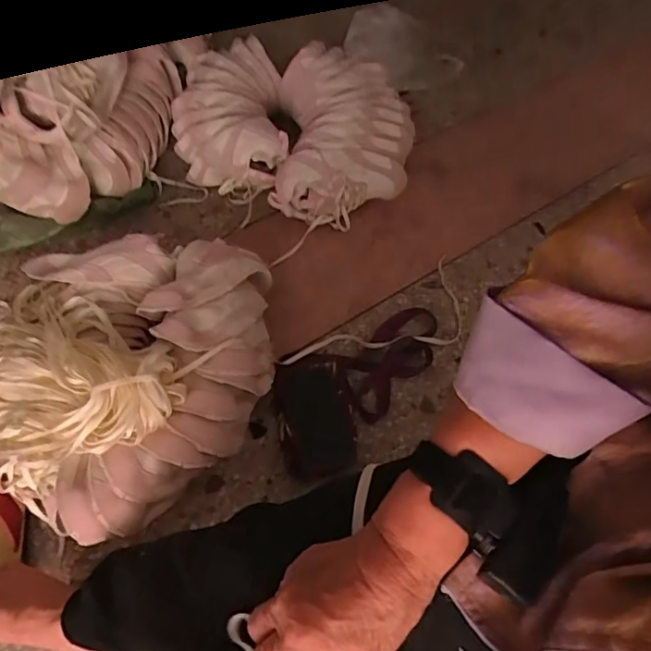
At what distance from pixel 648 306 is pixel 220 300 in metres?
0.583

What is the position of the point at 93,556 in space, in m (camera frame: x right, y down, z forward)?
(-0.313, 0.311, 0.699)

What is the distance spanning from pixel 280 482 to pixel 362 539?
0.453 metres

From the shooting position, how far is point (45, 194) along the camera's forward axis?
90.9 centimetres

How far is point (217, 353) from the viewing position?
686 mm

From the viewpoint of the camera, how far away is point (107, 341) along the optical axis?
2.356 ft

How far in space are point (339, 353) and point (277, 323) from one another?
0.122 m

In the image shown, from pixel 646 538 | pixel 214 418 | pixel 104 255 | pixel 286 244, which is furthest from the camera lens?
pixel 286 244

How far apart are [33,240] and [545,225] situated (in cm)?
96.7

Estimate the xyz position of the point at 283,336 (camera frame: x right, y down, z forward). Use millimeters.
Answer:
(-74, 19, 905)

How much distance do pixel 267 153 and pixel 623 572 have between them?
0.855 metres

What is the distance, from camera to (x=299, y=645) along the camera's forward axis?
27.6cm

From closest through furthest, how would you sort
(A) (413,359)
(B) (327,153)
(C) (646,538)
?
(C) (646,538) → (A) (413,359) → (B) (327,153)

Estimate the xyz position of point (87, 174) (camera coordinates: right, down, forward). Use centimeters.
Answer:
(-43.7, -27.8, 95.1)

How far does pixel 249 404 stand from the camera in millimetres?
731

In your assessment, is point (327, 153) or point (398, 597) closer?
point (398, 597)

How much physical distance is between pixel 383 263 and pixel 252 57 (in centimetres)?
52.4

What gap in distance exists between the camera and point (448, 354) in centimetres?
86.3

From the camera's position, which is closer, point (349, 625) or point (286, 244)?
point (349, 625)

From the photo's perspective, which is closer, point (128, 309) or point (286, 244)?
point (128, 309)

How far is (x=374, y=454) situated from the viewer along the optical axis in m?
0.778

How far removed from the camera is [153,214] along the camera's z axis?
3.428 feet

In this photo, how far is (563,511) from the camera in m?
0.306
